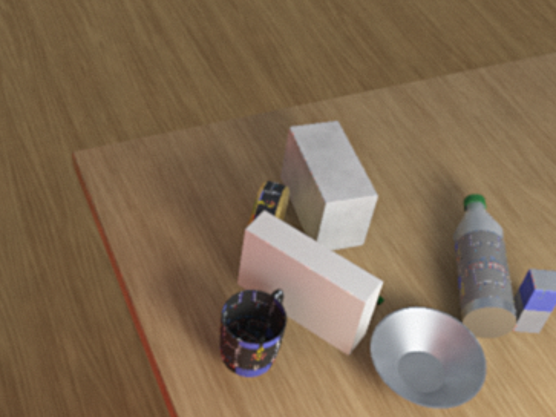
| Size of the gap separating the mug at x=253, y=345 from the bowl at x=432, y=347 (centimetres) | 10.3 |
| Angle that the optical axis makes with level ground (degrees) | 47 |
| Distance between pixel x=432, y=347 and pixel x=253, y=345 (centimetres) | 23.9 |
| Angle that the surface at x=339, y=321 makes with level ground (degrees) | 90 |
